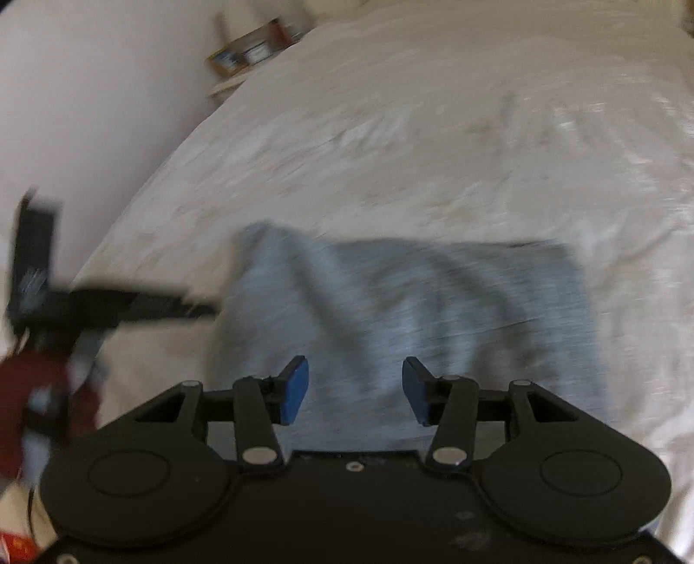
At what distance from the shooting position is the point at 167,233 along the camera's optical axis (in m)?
0.444

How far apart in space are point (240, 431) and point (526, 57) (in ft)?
2.238

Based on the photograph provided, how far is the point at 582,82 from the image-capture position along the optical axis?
336 millimetres

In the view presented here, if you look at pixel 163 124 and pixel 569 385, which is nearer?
pixel 569 385

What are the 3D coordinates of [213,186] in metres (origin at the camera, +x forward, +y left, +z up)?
(0.487, 0.237, 0.180)

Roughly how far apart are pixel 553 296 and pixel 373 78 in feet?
1.806

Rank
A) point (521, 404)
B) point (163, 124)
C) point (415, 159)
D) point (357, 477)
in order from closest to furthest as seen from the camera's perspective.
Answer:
1. point (357, 477)
2. point (521, 404)
3. point (415, 159)
4. point (163, 124)

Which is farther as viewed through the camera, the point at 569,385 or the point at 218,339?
the point at 218,339

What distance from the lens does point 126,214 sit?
21.59 inches

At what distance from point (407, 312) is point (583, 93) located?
1.440ft

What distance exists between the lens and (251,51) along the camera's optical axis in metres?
1.119

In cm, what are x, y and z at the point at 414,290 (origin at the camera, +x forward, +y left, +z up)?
(26.9, -5.1, 0.3)

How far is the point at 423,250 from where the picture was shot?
288mm

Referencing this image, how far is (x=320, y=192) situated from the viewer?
1.305 feet

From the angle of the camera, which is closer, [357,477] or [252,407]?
[357,477]

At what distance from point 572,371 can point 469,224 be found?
0.534 ft

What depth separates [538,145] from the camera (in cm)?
30.5

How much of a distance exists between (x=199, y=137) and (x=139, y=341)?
0.546 meters

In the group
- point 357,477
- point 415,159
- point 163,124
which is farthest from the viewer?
point 163,124

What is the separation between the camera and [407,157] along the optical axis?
0.371 metres

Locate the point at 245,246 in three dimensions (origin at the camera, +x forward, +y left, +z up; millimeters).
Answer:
(365, 128, 56)

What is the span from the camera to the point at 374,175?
375 millimetres

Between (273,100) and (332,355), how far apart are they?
2.151 feet
